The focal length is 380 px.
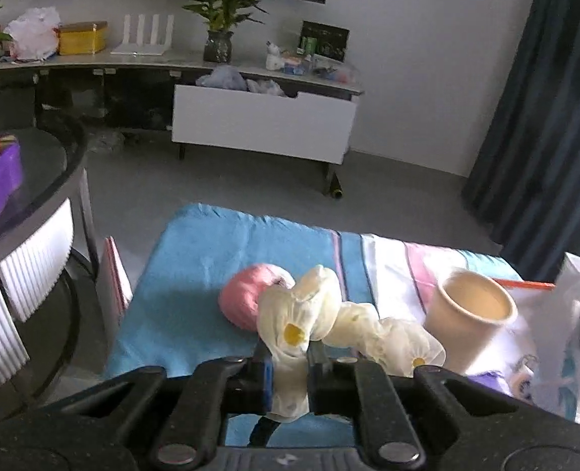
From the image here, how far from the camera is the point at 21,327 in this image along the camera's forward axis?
0.70 meters

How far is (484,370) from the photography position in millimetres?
379

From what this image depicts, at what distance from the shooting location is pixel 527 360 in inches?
15.04

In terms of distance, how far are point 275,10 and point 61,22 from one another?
3.217ft

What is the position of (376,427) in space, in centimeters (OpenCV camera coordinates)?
(1.7, 3.7, 6.4)

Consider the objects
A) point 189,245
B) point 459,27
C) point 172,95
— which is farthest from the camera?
point 459,27

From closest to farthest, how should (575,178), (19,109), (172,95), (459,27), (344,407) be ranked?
(344,407) → (19,109) → (575,178) → (172,95) → (459,27)

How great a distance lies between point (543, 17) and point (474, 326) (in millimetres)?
1608

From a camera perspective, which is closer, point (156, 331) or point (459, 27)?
point (156, 331)

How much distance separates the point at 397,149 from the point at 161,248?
154.6cm

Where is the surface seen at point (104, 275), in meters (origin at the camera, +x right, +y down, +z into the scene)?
(-0.406, 0.084, 0.749)

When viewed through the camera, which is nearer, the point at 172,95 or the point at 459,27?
the point at 172,95

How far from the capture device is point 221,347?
14.05 inches

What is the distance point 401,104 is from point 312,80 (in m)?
0.59

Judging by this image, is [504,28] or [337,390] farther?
[504,28]

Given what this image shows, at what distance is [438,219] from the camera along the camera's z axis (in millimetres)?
1532

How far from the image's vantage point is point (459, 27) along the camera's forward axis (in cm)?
138.5

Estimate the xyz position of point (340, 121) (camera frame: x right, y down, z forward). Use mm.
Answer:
(169, -389, 1230)

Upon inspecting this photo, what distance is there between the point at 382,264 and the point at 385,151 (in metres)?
1.39

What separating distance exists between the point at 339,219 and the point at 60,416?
1.35 metres

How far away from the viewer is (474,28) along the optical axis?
1.38 m

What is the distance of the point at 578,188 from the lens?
3.202 feet

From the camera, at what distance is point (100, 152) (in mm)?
1470
